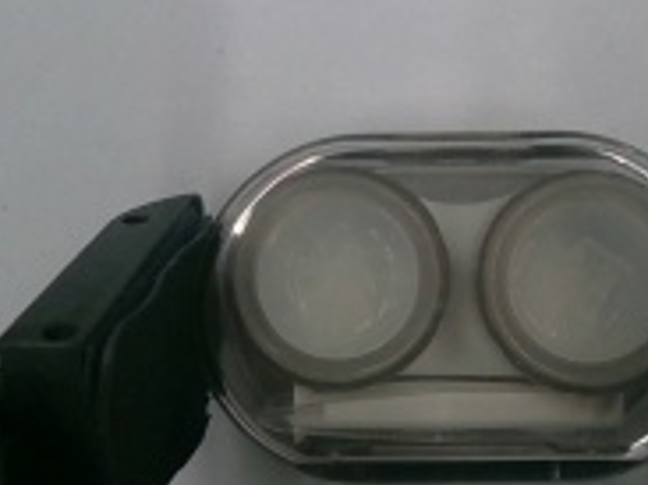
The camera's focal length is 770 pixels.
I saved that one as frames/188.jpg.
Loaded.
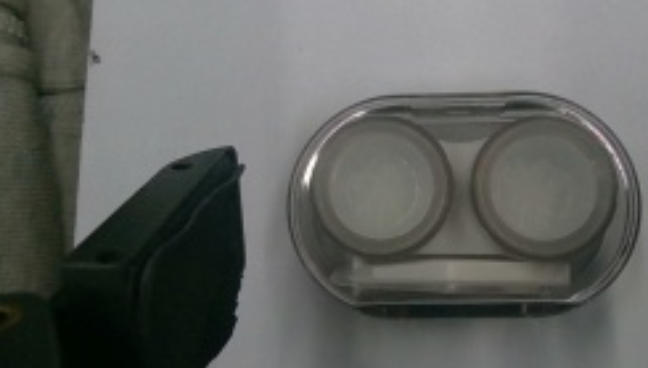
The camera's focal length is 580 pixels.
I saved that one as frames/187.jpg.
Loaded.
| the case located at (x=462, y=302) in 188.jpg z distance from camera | 8.2 cm |
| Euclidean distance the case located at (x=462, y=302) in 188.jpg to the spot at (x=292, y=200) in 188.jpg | 2.1 cm |
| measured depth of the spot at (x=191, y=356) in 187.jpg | 7.9 cm |
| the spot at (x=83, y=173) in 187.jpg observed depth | 13.8 cm |
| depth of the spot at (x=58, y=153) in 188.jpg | 11.6 cm |
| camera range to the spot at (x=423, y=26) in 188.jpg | 11.0 cm |
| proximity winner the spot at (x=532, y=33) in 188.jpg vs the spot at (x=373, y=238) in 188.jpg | the spot at (x=373, y=238) in 188.jpg |
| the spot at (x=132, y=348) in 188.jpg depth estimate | 7.2 cm |
